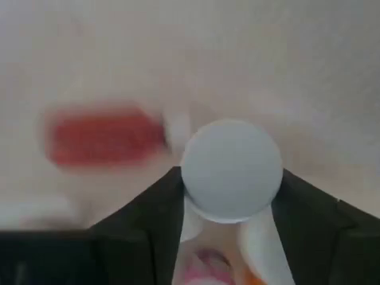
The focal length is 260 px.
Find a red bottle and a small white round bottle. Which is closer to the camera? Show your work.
Red bottle: pixel (103, 140), depth ≈ 20.9 cm
Small white round bottle: pixel (231, 169), depth ≈ 9.1 cm
Depths: 9.1 < 20.9
Closer: small white round bottle
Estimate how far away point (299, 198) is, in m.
0.077
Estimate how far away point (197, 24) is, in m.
0.220
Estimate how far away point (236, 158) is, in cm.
9.2
